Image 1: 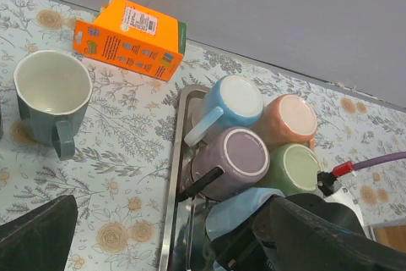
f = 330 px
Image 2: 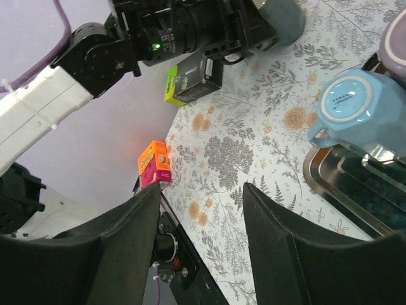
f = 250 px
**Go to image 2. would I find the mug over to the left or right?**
right

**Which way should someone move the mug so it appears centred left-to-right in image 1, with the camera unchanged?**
right

